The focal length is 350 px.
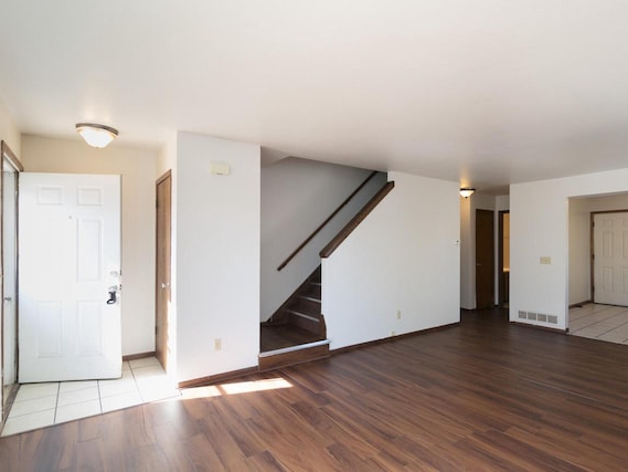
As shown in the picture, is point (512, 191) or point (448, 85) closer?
point (448, 85)

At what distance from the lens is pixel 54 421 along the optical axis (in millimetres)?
2691

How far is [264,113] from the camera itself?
275 cm

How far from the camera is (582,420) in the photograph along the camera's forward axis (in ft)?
8.90

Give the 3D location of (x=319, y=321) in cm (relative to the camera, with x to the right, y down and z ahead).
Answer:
(7, 108, 448)

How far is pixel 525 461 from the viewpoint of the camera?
220cm

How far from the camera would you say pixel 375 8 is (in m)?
1.49

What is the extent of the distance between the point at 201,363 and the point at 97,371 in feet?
3.41

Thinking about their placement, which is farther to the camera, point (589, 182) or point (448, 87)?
point (589, 182)

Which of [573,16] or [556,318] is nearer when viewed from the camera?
[573,16]

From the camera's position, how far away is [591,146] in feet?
11.8

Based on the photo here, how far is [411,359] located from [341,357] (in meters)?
0.81

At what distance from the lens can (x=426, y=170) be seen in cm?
493

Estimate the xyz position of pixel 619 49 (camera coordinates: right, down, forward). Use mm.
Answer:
(1550, -945, 1783)

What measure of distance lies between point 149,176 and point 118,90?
183 cm

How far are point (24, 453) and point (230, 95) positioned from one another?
2.71m

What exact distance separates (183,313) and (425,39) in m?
2.89

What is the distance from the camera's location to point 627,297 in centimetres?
726

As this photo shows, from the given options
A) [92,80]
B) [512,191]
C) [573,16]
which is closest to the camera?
[573,16]

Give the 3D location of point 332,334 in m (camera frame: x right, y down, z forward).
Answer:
(0.23, 1.21, 4.33)

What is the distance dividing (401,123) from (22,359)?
4.05 meters

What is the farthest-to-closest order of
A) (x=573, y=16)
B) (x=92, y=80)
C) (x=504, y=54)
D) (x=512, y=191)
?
(x=512, y=191)
(x=92, y=80)
(x=504, y=54)
(x=573, y=16)

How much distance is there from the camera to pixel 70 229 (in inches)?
135
